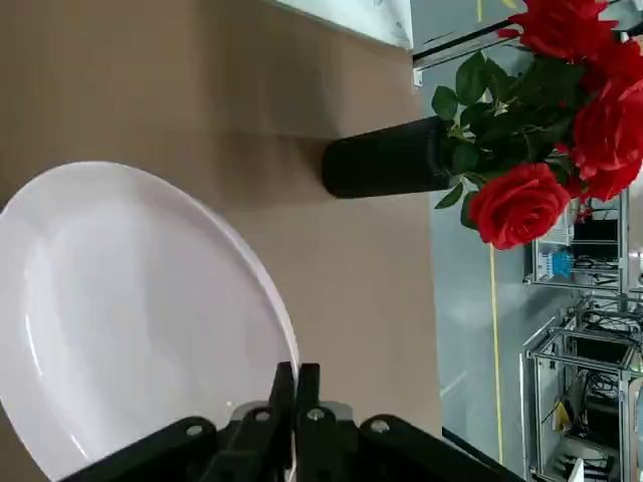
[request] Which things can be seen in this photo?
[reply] White plate, black vase, red roses, black gripper, metal frames, cables
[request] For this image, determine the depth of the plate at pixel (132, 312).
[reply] 180 mm
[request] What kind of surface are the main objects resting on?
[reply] A plain brown tabletop
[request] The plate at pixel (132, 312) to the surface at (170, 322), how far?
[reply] 20 mm
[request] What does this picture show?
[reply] A black gripper holds the rim of a white plate over a brown table, with red roses in a black vase nearby and metal-framed equipment in the background.
